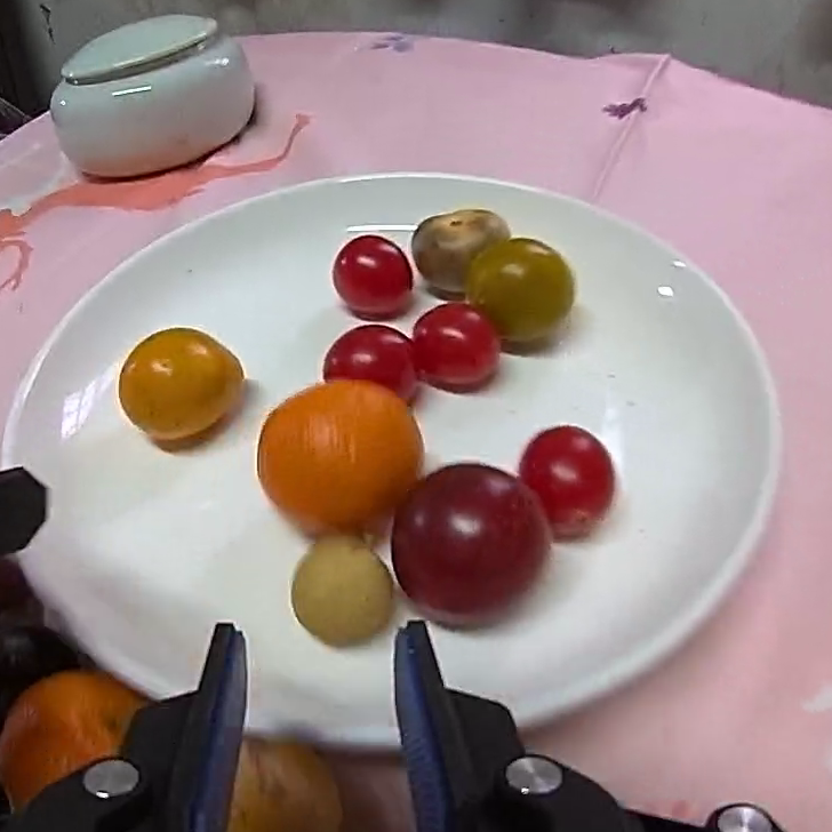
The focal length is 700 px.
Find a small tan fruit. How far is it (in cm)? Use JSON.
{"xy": [343, 591], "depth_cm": 17.0}
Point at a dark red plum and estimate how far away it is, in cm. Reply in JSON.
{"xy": [472, 540], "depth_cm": 16.3}
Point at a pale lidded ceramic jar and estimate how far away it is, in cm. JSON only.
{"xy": [152, 94], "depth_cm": 37.5}
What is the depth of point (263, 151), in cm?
40.6
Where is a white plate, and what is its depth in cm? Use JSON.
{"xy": [129, 545], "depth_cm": 21.7}
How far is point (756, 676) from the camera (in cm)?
16.5
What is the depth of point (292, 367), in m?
0.265
